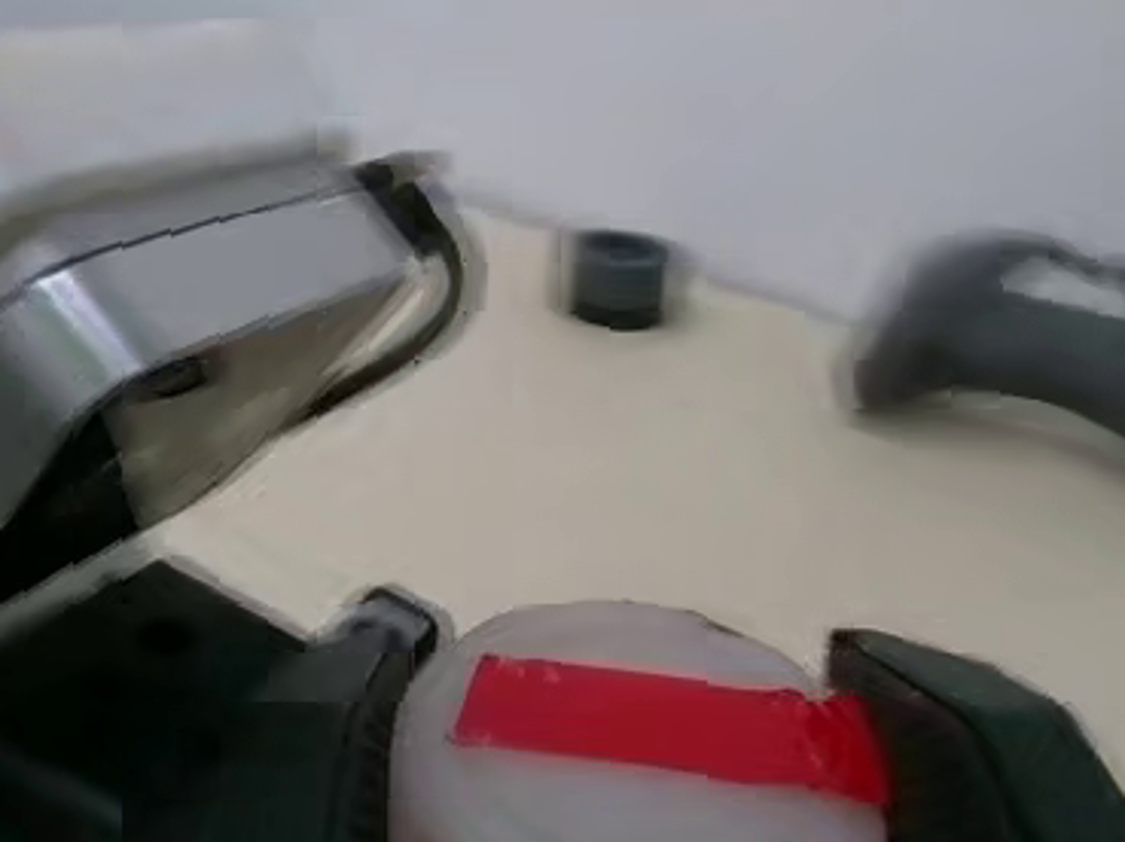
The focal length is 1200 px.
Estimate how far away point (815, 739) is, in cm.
8.8
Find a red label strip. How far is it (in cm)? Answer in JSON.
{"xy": [739, 736], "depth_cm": 8.8}
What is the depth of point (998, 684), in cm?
8.2
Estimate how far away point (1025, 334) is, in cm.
52.1
